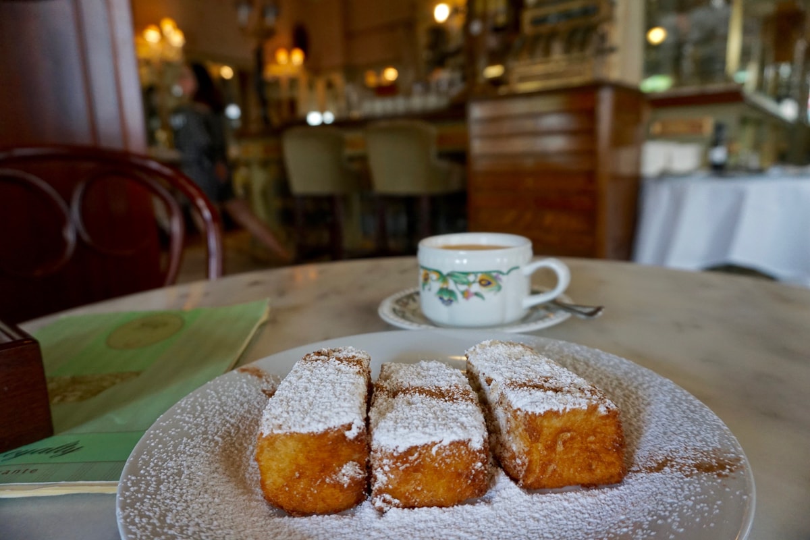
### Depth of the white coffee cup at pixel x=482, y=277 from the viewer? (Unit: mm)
Somewhere near 452 mm.

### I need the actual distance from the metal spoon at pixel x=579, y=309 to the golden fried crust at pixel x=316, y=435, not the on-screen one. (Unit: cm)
approx 27.0 cm

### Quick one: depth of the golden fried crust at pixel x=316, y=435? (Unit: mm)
Around 266 mm.

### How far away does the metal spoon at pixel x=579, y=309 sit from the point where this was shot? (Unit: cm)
Its depth is about 47.0 cm.

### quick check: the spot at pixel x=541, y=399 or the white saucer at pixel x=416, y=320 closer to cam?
That would be the spot at pixel x=541, y=399.

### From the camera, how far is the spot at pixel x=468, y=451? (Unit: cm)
The camera is 26.7 cm from the spot at pixel x=468, y=451.

